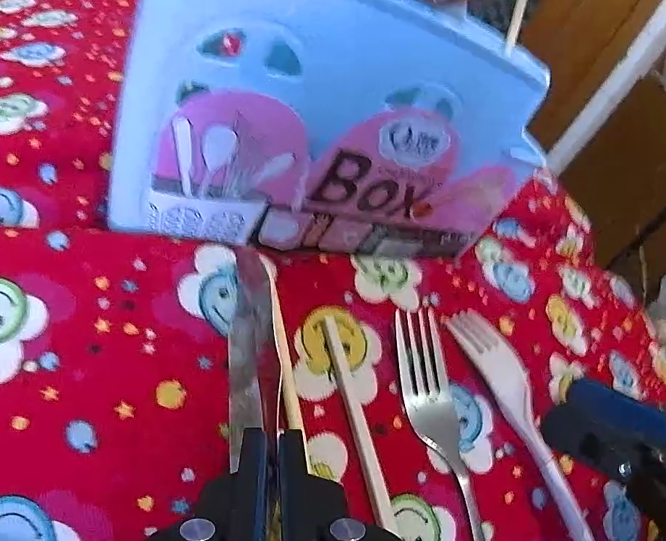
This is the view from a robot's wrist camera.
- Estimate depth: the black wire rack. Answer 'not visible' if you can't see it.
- not visible
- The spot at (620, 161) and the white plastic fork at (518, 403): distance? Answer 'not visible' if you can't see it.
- approx. 1273 mm
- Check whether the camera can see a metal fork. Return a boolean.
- true
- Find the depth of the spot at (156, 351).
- approx. 131 mm
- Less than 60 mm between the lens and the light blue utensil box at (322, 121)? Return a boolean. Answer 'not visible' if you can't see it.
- false
